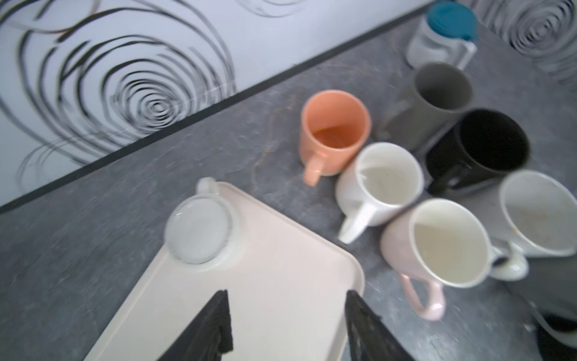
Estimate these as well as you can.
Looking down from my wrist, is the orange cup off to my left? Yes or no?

no

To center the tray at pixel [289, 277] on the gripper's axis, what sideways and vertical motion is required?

right 0.01 meters, down 0.15 meters

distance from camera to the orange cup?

0.31 meters

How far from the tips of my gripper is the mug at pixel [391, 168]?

0.25 meters

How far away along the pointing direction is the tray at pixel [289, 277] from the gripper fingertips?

0.14 meters

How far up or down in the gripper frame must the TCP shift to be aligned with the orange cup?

up 0.03 meters

